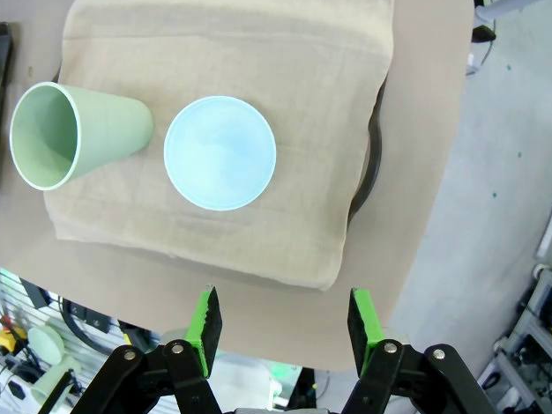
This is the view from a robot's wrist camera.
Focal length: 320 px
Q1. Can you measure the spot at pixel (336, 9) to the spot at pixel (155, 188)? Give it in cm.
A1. around 30.2cm

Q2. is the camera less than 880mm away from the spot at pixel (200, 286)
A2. yes

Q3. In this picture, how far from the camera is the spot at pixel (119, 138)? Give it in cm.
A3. around 27.1cm

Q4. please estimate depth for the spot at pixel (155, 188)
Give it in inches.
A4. around 14.7in

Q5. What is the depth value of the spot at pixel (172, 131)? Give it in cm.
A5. around 30.5cm

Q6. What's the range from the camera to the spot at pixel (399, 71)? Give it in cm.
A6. around 33.2cm

